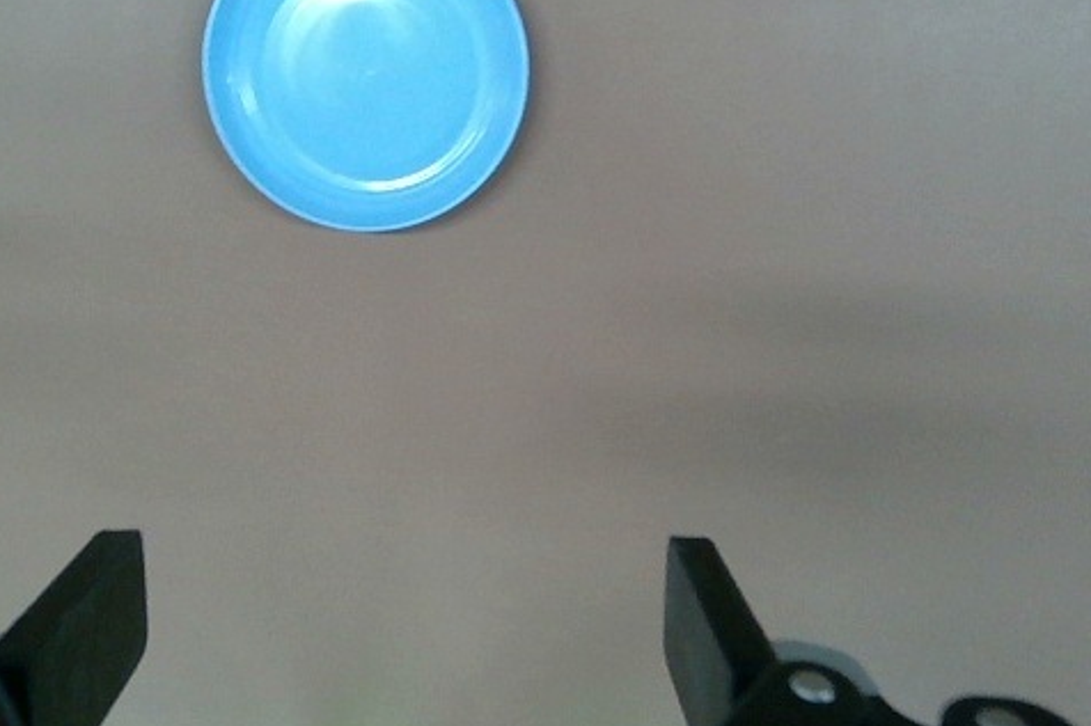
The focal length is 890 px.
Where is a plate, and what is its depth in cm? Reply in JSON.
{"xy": [363, 40], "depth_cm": 56.0}
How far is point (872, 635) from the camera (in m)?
0.638
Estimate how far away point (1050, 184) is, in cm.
57.3
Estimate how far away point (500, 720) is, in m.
0.658
